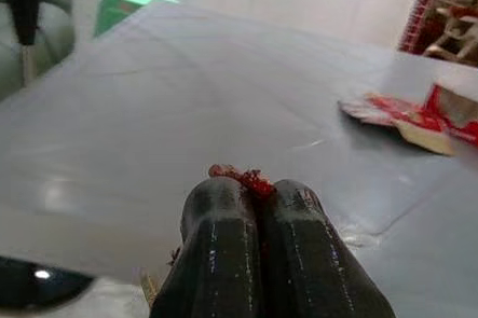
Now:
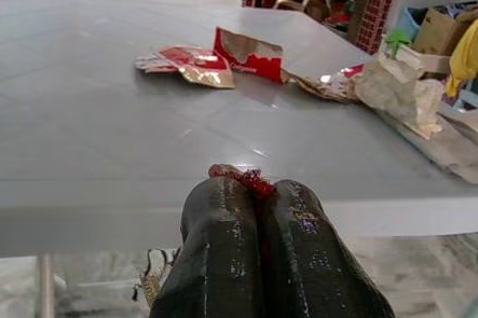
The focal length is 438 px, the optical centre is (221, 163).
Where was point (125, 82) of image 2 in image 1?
[333, 126]
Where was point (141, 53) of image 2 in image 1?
[341, 96]
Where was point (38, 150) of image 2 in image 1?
hidden
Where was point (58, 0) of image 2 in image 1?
[245, 25]
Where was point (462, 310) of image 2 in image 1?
out of view
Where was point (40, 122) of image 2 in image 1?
[262, 158]
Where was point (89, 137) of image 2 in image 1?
[312, 185]
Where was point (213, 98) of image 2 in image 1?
[428, 163]
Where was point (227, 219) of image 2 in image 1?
on the gripper
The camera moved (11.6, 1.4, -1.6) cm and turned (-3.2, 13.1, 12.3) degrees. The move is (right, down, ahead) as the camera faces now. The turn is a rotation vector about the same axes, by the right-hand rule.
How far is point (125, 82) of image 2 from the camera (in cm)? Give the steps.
Match in image 1: (333, 126)
Lens distortion: small
With the camera's turn undone = (333, 126) rotated by (3.2, -13.1, -12.3) degrees = (219, 91)
Shift in x = 219 - 125 = 94 px
Pixels from centre = 219 - 221 = -2 px
Depth = (focal length * move right - pixels from centre * move ahead) / shift = (438 * 11.6 - (-2) * (-1.6)) / 94 = (5080.8 - 3.2) / 94 = 5077.6 / 94 = 54.0 cm
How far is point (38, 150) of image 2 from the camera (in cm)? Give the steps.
Match in image 1: hidden, so can't triangulate
Depth by eye ≈ 38.0 cm
